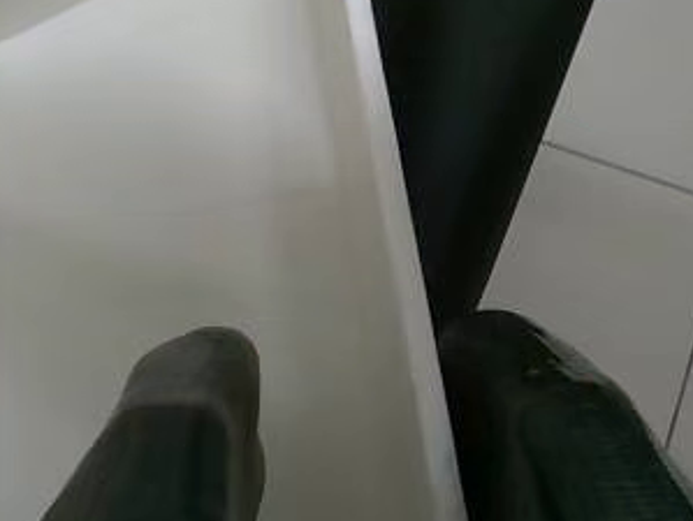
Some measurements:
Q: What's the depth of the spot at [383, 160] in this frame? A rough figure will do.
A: Approx. 10 cm.
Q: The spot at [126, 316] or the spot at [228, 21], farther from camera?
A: The spot at [228, 21].
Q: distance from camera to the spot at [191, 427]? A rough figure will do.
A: Approx. 7 cm.
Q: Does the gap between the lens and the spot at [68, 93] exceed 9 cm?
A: Yes.
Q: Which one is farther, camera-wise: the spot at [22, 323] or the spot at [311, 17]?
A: The spot at [311, 17].
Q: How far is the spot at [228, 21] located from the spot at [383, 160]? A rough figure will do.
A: Approx. 9 cm.
